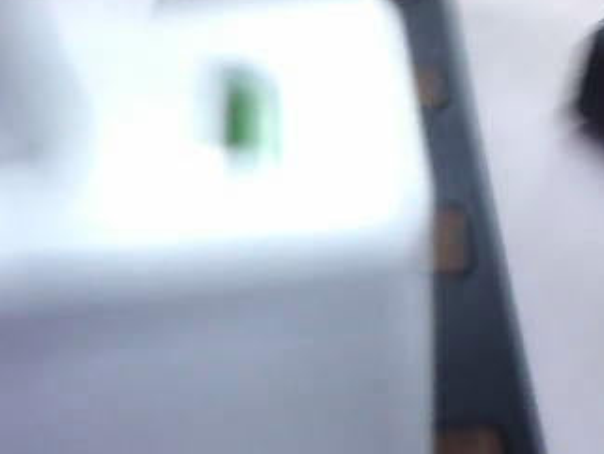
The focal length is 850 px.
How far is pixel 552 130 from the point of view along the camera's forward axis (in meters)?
0.217

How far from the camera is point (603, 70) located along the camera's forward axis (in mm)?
191

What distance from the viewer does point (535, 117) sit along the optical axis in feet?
0.728

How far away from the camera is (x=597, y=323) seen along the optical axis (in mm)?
178

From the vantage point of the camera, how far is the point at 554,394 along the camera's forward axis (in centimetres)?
16.8

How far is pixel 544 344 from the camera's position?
0.577ft
